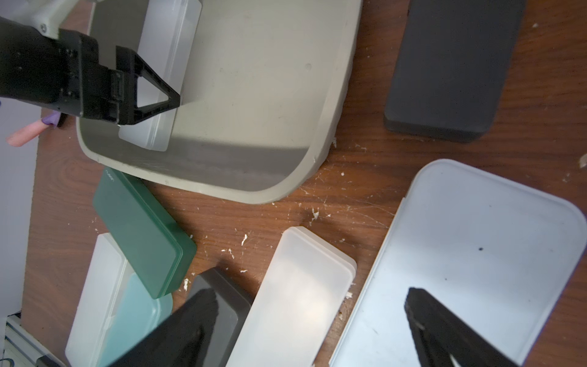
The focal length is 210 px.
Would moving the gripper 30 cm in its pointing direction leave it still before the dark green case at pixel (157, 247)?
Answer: no
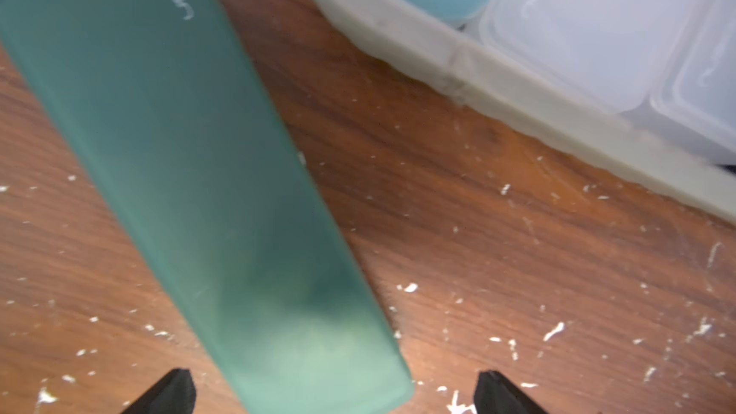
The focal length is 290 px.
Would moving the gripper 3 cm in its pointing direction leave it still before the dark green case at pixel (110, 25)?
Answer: yes
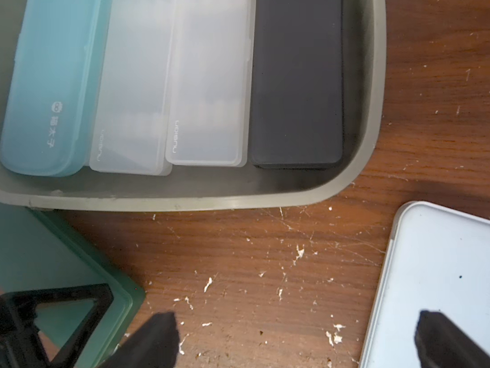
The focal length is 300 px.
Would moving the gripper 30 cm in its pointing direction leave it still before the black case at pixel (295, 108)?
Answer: no
